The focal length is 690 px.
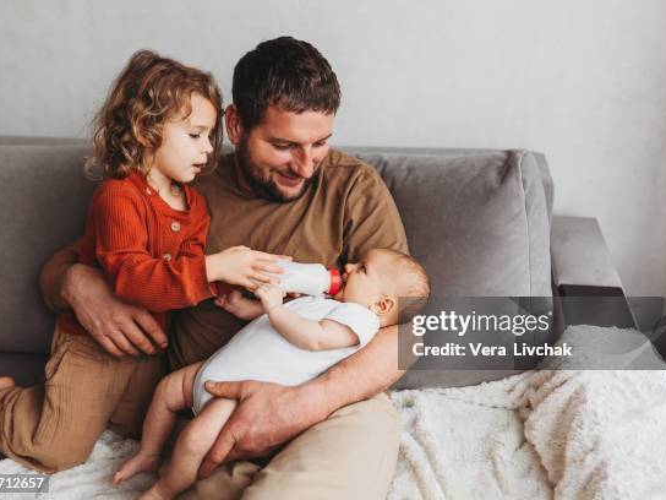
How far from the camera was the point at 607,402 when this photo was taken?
1.40 metres

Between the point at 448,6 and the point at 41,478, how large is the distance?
157 cm

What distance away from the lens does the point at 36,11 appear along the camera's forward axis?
2.06 metres

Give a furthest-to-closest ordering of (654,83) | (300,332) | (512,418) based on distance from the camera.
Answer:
(654,83)
(512,418)
(300,332)

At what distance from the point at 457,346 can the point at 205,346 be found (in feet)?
1.95

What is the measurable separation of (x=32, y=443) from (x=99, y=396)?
6.4 inches

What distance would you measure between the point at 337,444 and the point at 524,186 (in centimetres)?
80

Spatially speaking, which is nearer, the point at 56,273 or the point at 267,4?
the point at 56,273

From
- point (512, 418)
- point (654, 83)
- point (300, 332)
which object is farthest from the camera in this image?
point (654, 83)

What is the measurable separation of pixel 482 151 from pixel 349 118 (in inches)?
16.5

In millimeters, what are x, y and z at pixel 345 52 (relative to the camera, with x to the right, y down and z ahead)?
(37, -575, 1996)

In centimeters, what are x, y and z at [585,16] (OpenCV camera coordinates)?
(70, -65, 190)

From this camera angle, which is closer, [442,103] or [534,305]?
[534,305]

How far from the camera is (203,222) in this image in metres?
1.54

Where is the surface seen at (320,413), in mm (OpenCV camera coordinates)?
(-25, 317, 1332)

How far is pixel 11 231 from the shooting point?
1732 mm

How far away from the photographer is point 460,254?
63.4 inches

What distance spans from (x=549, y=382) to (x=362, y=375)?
1.46 ft

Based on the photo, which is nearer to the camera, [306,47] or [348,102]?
[306,47]

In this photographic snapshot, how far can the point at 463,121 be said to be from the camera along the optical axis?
6.71 ft

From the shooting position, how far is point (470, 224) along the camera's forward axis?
5.31 ft

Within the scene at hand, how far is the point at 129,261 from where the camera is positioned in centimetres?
134

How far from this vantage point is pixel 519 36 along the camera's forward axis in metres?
1.94
